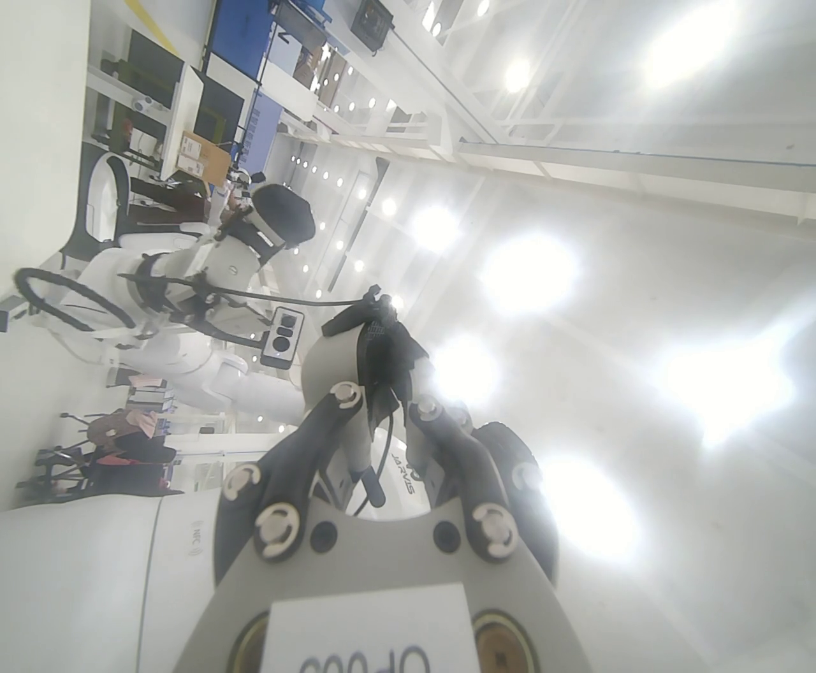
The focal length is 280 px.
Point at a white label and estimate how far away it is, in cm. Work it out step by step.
Pixel: (421, 629)
Edges: (268, 628), (472, 628)
Apparent size = 472 − 268 = 204 px
Real size ≈ 3.6 cm
Distance = focal length × real size ÷ apparent size = 280 × 3.6 ÷ 204 = 4.9 cm
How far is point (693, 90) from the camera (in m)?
2.258
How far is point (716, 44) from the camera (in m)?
2.167
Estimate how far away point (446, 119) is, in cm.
420.1
